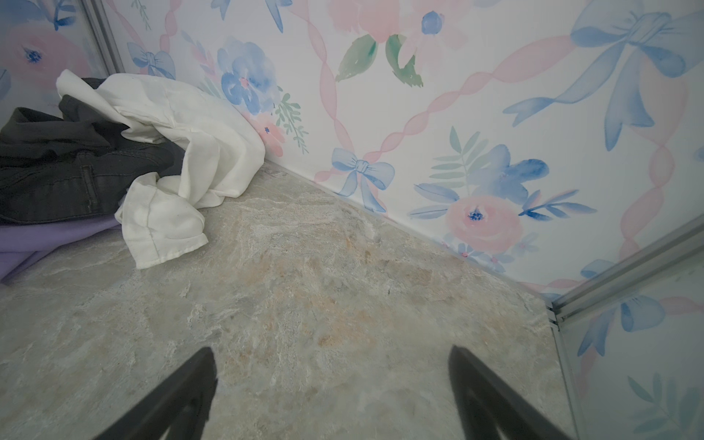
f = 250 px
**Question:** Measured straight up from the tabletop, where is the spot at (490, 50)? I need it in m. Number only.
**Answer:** 0.321

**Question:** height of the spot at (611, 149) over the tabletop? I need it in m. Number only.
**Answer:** 0.266

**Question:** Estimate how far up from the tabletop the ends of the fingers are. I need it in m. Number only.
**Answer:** 0.268

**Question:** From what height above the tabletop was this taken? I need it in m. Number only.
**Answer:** 0.368

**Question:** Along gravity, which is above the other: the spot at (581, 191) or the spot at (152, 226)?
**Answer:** spot at (581, 191)

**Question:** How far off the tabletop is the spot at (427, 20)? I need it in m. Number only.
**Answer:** 0.328

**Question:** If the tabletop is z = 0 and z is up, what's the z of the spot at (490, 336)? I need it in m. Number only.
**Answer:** 0.000

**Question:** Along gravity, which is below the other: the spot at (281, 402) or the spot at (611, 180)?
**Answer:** spot at (281, 402)

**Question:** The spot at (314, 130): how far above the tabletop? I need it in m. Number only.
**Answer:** 0.102

